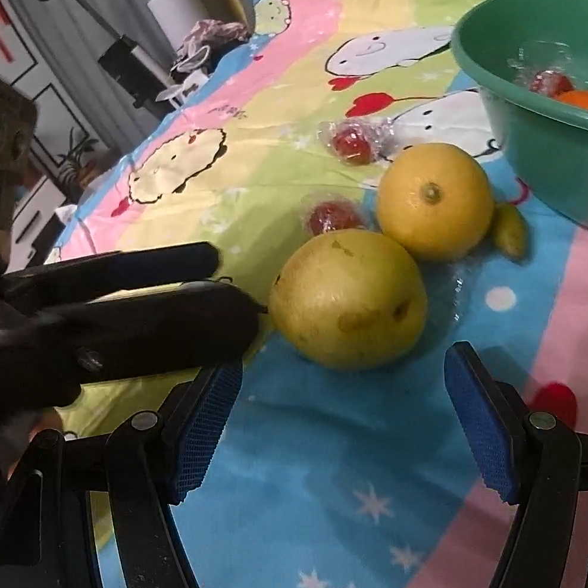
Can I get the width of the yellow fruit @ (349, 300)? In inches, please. That'd be about 2.1 inches.
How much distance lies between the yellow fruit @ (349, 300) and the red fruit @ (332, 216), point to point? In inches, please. 3.2 inches or so.
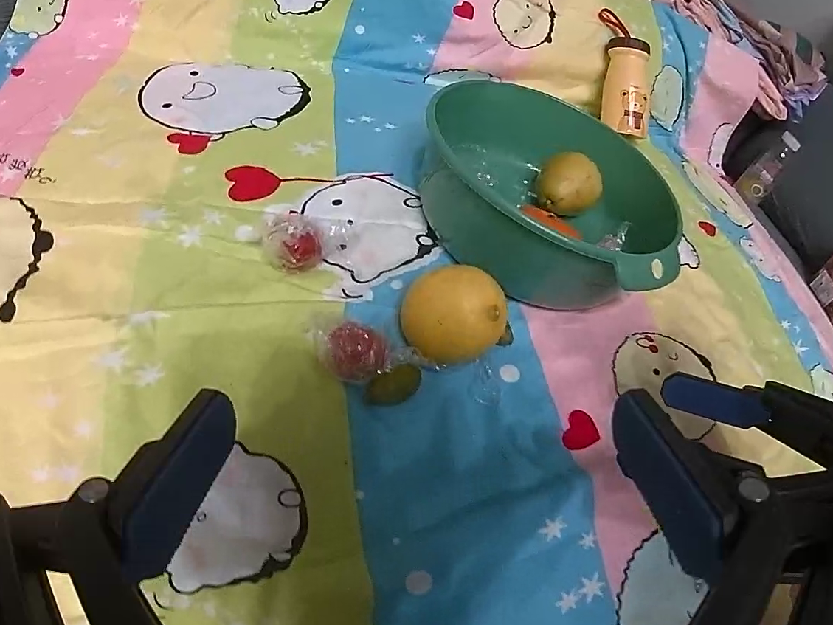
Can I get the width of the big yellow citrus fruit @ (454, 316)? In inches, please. That'd be about 2.1 inches.
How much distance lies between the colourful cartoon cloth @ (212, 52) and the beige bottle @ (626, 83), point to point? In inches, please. 20.4 inches or so.
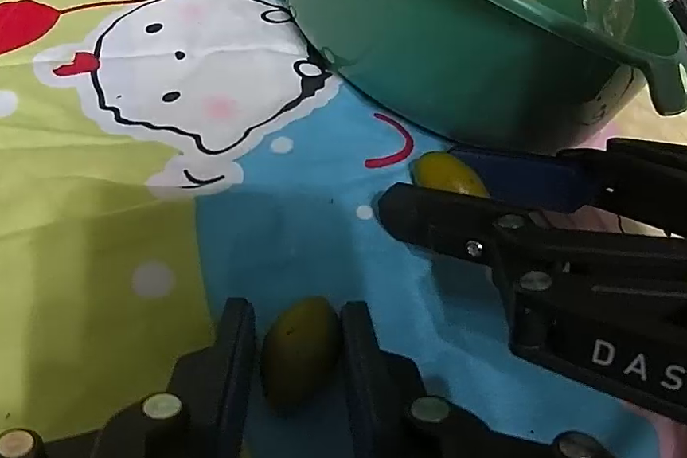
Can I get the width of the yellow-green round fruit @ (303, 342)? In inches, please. That'd be about 0.9 inches.
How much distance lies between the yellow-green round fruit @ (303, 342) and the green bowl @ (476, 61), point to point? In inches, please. 4.1 inches or so.
